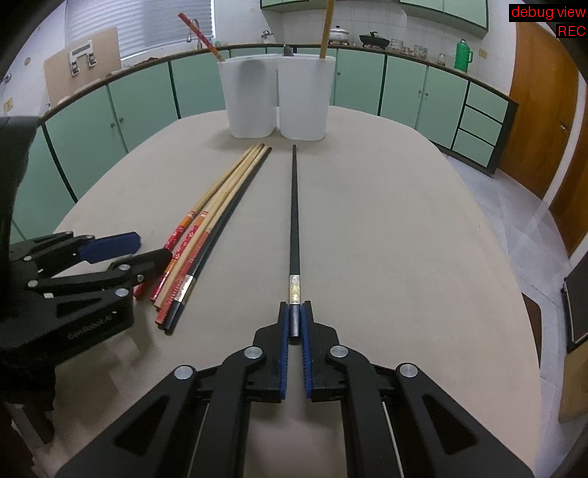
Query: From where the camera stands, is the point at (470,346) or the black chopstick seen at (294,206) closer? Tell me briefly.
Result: Looks like the point at (470,346).
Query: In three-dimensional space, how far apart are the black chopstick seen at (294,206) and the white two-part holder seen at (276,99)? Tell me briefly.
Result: Best guess: 17.7 cm.
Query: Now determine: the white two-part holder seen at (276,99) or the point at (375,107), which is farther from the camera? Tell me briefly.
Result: The point at (375,107) is more distant.
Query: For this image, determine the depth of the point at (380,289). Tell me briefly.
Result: Its depth is about 13.0 cm.
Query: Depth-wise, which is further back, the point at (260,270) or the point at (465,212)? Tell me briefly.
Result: The more distant is the point at (465,212).
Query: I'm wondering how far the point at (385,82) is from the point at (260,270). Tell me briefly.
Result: They're about 213.4 cm apart.
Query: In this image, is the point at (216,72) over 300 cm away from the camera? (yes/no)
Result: No.
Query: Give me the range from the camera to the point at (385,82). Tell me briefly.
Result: The point at (385,82) sits about 144.7 cm away.
